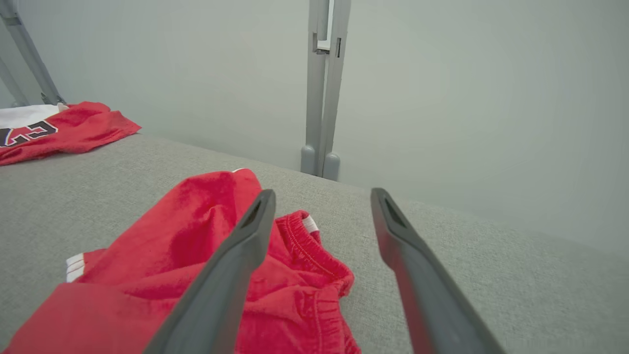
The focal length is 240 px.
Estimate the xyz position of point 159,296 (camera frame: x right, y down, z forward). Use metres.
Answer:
(-0.086, 0.067, 0.132)

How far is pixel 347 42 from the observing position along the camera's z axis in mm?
467

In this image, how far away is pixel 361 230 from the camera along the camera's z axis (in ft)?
0.875

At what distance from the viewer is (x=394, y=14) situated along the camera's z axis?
16.39 inches

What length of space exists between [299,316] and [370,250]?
12.1 cm

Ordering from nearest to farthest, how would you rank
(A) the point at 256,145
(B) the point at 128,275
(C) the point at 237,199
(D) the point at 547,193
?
(B) the point at 128,275
(C) the point at 237,199
(D) the point at 547,193
(A) the point at 256,145

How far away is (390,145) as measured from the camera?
21.91 inches

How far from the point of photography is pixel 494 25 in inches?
14.89

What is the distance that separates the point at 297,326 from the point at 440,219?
0.227m

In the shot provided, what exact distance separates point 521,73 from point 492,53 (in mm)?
61

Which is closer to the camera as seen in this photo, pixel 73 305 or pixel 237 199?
pixel 73 305

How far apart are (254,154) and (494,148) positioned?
1.947 feet

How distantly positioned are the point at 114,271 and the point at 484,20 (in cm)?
55.8

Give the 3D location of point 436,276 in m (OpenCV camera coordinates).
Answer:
(0.033, 0.027, 0.065)

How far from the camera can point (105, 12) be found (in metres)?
0.607

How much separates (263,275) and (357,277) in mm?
95

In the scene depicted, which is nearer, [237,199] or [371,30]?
[237,199]

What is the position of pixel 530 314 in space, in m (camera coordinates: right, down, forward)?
(0.190, 0.122, 0.204)

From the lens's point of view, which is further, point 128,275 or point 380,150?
point 380,150

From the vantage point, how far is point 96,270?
0.146m

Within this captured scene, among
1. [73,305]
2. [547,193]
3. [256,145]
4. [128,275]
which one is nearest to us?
[73,305]

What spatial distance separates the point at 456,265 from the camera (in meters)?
0.239

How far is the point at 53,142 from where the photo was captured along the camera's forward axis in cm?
33.8
